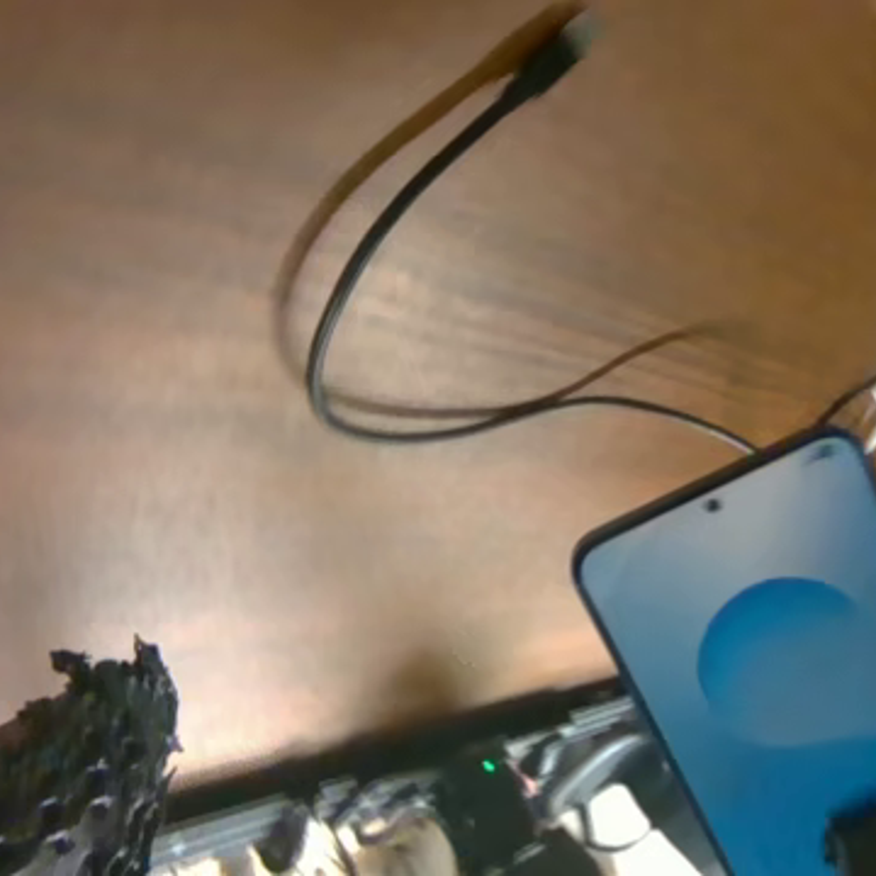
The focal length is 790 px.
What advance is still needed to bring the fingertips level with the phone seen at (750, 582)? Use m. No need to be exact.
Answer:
0.08
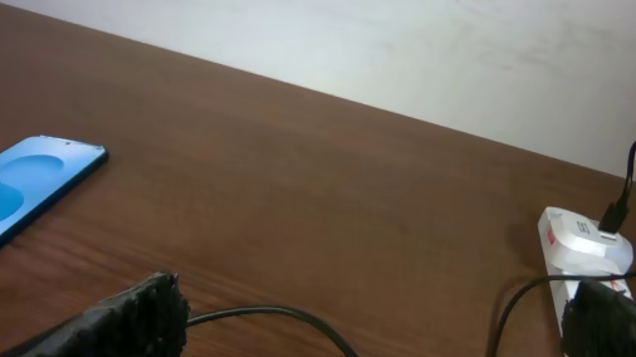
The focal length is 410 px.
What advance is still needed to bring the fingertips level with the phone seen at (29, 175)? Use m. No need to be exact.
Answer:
0.22
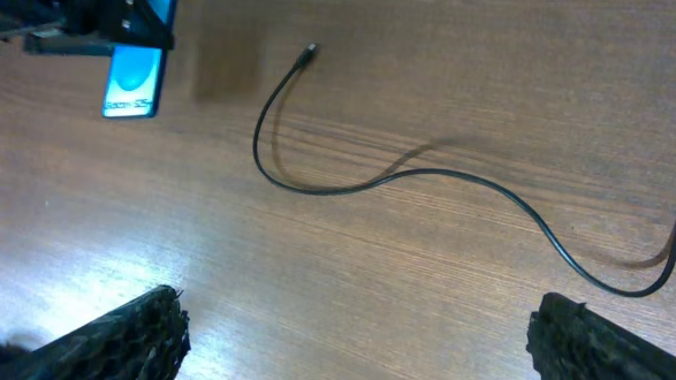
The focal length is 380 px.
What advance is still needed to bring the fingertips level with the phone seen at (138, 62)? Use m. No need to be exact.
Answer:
0.31
